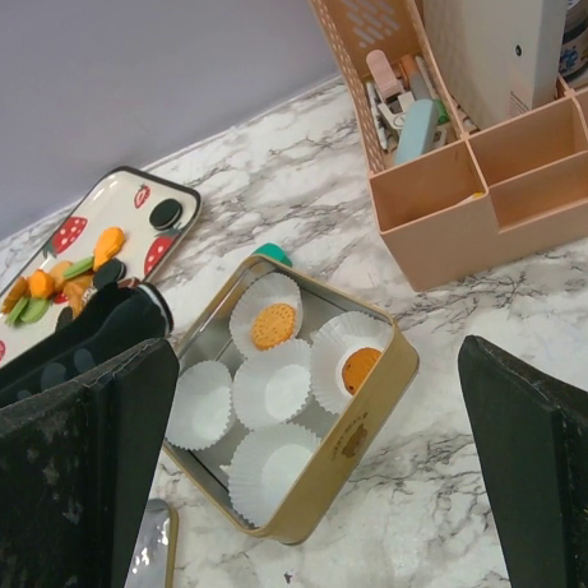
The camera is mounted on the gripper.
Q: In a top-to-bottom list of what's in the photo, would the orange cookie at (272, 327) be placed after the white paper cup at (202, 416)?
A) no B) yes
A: A
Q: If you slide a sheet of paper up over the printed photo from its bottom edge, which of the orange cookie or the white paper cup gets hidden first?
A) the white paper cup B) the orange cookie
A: A
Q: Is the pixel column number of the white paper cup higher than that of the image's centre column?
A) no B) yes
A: A
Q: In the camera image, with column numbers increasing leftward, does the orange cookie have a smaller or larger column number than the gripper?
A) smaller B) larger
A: B
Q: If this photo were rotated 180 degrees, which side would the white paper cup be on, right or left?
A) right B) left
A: A
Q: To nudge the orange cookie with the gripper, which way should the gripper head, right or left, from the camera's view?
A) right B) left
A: B
